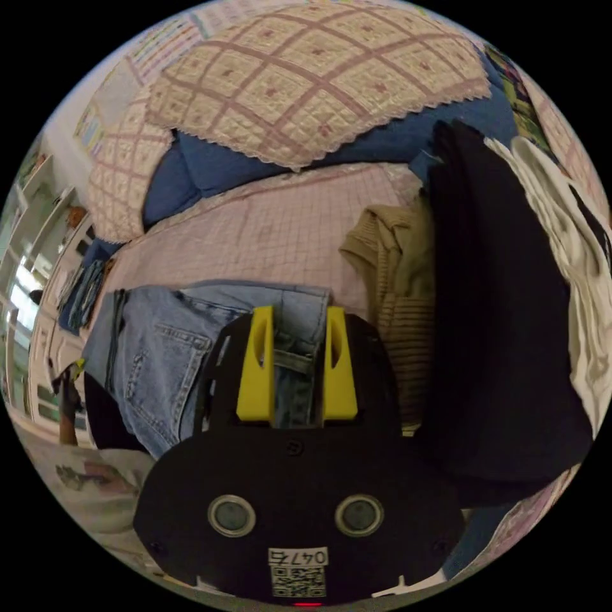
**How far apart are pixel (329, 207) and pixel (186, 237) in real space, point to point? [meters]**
0.403 m

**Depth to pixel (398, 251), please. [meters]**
0.205 m

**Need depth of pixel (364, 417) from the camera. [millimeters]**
58 mm

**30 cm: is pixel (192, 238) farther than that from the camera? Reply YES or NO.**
YES

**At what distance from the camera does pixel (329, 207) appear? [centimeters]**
30.9 cm

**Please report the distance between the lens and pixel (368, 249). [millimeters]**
236 mm

